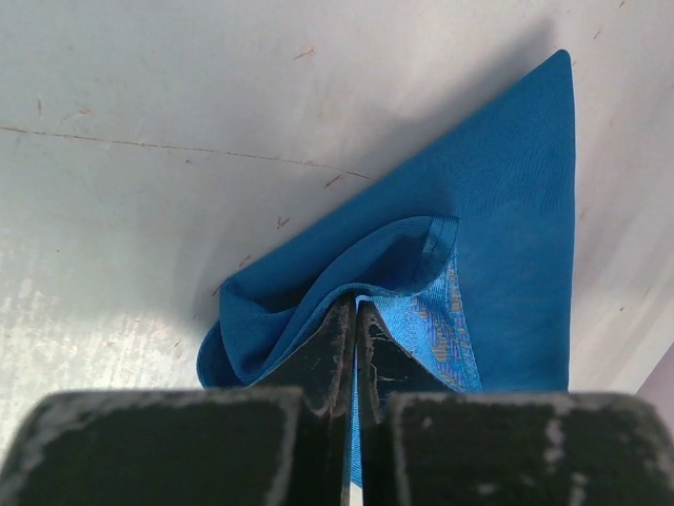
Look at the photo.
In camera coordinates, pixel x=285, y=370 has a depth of 8.7 centimetres.
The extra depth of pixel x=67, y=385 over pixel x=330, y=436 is 7.5 centimetres.
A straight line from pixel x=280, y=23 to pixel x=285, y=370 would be 7.8 centimetres long.
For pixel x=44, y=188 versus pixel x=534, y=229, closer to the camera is pixel x=44, y=188.
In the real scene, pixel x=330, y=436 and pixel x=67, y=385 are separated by 10.4 centimetres, point to point.
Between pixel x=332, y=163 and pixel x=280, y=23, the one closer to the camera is pixel x=280, y=23.
